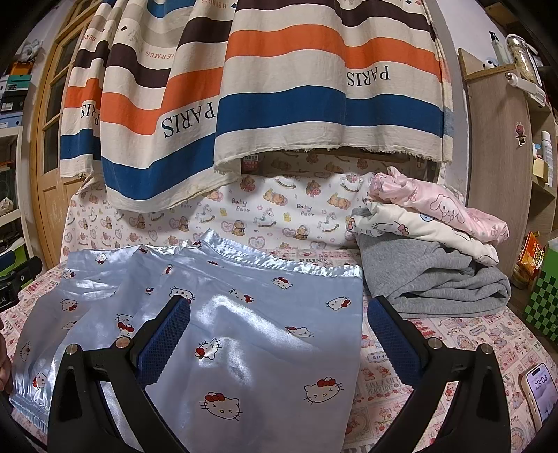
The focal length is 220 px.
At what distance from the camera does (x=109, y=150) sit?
30.0cm

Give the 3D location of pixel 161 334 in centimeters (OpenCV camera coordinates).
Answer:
(-4.9, 4.1, 7.2)

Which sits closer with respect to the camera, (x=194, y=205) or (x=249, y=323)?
(x=249, y=323)

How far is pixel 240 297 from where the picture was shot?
260 millimetres

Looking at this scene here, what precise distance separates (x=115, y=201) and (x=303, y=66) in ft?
1.489

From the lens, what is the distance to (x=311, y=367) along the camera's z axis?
0.170 meters

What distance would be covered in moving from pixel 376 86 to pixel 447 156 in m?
0.208

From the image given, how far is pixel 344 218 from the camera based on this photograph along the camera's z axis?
0.438 meters

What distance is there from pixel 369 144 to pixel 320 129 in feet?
0.486

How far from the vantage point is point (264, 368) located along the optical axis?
163 mm

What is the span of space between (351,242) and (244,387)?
1.208ft

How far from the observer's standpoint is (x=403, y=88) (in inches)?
11.28

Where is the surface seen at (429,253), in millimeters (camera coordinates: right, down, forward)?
(185, 23, 219)

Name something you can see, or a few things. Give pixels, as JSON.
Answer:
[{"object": "phone", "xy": [539, 390]}]

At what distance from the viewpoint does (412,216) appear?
243mm

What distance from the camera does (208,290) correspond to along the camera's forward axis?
0.259 metres

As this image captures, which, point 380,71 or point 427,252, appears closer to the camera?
point 427,252

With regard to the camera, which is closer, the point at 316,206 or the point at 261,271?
the point at 261,271
